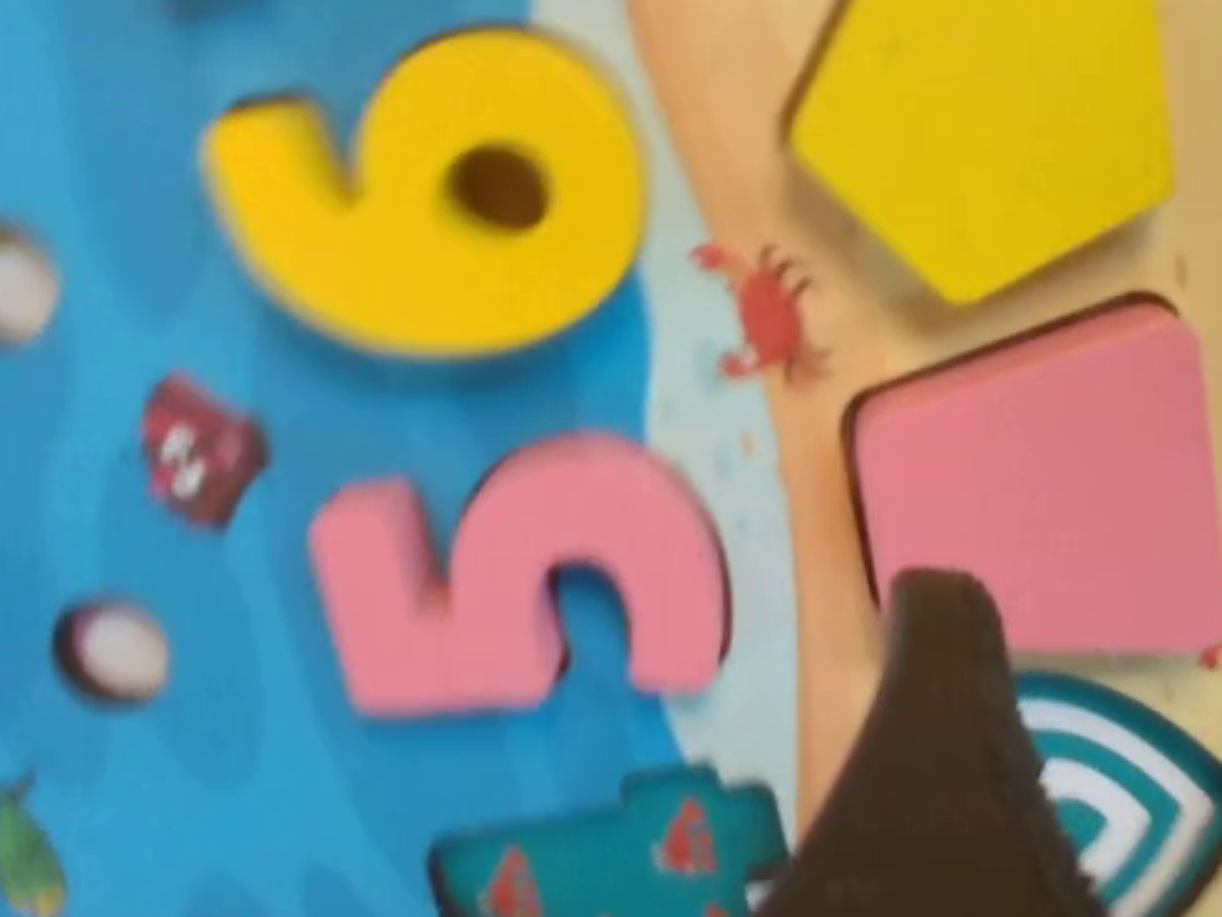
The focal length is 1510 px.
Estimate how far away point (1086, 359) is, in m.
0.139
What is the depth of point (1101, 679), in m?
0.156
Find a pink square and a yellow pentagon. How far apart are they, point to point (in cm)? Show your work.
Pink square: at (1039, 465), depth: about 14.2 cm
Yellow pentagon: at (979, 105), depth: about 13.5 cm
Gap in the image plane: about 3.3 cm
Depth gap = 14.2 - 13.5 = 0.7 cm
Distance = sqrt(gap in the image plane^2 + depth gap^2) = sqrt(3.3^2 + 0.7^2) = 3.4 cm
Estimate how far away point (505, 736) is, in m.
0.158
